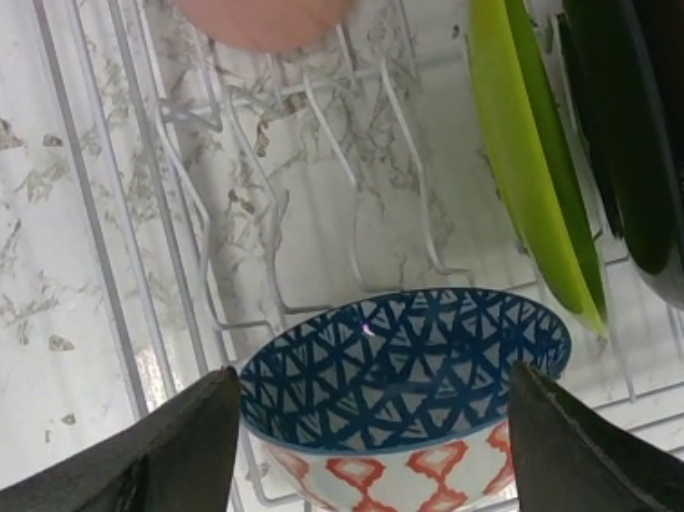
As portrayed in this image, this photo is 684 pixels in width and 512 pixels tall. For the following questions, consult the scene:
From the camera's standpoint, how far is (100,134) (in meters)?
0.324

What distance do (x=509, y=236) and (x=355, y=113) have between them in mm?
92

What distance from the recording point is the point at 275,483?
0.318m

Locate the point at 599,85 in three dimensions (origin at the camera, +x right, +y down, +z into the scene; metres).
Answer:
(0.081, -0.053, 0.221)

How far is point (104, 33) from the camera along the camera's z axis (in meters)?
0.329

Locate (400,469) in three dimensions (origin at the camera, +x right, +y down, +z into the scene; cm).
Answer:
(1.7, 6.0, 19.5)

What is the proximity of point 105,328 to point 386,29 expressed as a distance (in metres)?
0.187

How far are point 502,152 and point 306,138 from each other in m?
0.133

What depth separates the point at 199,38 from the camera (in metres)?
0.330

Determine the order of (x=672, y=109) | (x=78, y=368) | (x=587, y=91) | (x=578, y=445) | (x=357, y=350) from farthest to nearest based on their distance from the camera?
(x=78, y=368) → (x=357, y=350) → (x=587, y=91) → (x=672, y=109) → (x=578, y=445)

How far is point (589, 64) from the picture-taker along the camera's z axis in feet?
0.739

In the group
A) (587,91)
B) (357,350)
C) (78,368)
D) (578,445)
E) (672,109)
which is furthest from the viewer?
(78,368)

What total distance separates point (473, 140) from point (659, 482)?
26.6 cm

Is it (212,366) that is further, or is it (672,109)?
(212,366)

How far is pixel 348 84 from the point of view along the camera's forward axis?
332 mm

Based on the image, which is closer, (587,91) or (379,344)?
(587,91)

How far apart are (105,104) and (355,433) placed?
18.3 cm

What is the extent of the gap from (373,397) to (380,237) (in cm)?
7.6

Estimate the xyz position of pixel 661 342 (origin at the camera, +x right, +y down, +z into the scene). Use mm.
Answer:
(155, 42, 333)

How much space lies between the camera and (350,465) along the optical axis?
196 mm

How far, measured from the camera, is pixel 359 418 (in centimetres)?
28.5

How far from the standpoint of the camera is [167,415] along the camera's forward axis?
0.380 ft

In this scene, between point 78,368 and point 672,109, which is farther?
point 78,368
